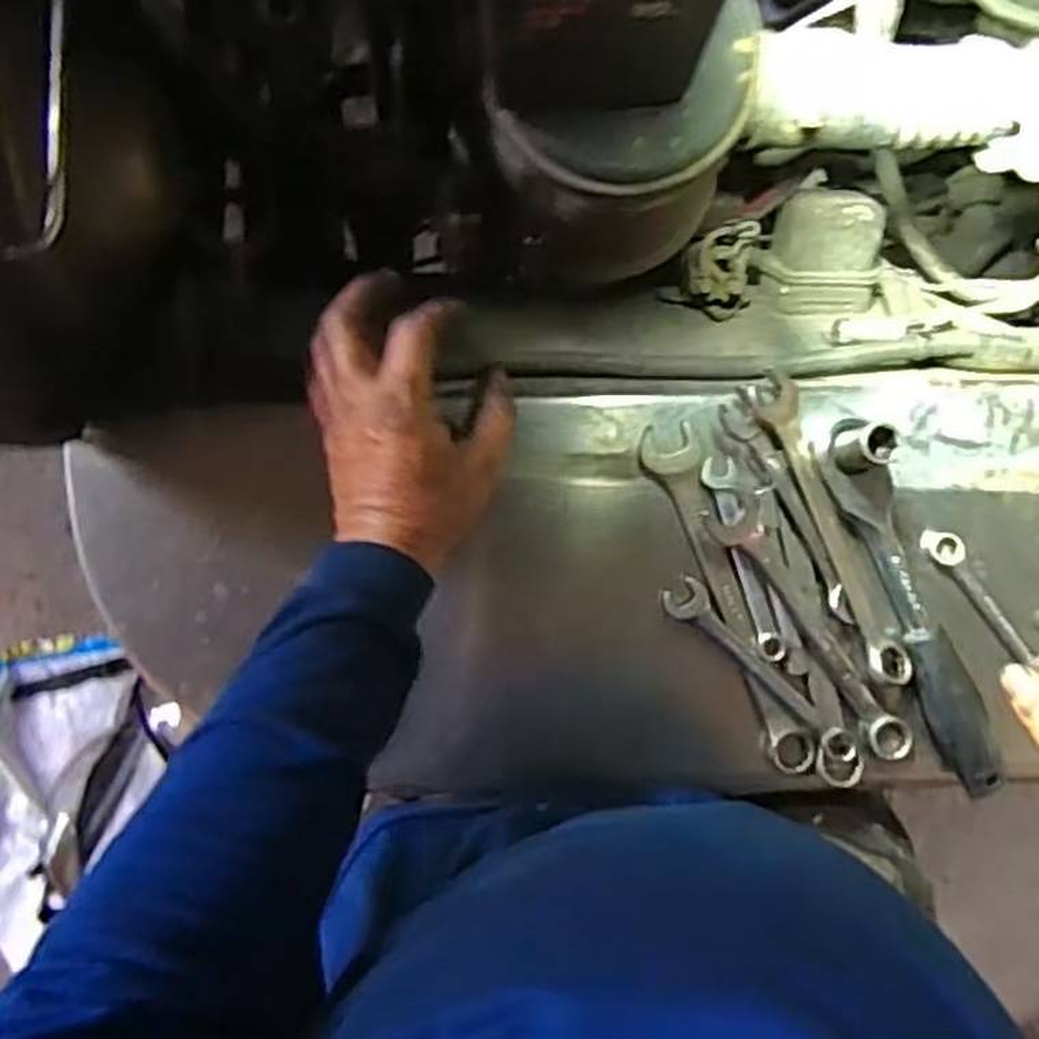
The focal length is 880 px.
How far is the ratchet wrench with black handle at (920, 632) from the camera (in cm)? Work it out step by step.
Edge pixels: (848, 417), (972, 797)
True size across the line of sight: about 24.7 cm
Size in pixels = sqrt((972 - 848)^2 + (797 - 417)^2) = 400 px
Depth = focal length * true size / size in pixels = 880 * 24.7 / 400 = 54.3 cm
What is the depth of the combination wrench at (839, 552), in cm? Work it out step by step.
Edge pixels: (770, 373), (899, 686)
True size across the line of sight: about 20.8 cm
Size in pixels = sqrt((899 - 770)^2 + (686 - 373)^2) = 339 px
Depth = focal length * true size / size in pixels = 880 * 20.8 / 339 = 54.0 cm
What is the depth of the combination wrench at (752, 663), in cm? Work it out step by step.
Edge pixels: (672, 587), (849, 763)
True size across the line of sight: about 15.3 cm
Size in pixels = sqrt((849 - 672)^2 + (763 - 587)^2) = 250 px
Depth = focal length * true size / size in pixels = 880 * 15.3 / 250 = 53.9 cm
